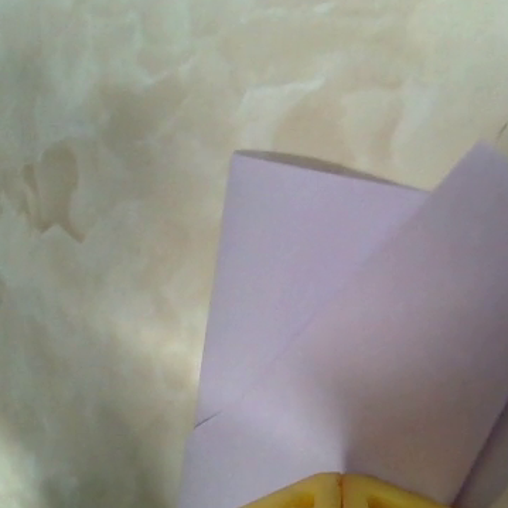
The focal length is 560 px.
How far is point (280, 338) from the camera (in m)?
0.104
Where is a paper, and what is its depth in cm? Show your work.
Pixel: (382, 312)
Endpoints: (441, 183), (454, 498)
Size in pixels = √((454 - 441)² + (498 - 183)²) = 315 px
Physical size ≈ 4.6 cm
Depth = focal length · physical size / size in pixels = 560 · 4.6 / 315 = 8.2 cm
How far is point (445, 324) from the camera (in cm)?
8.1
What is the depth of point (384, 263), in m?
0.087
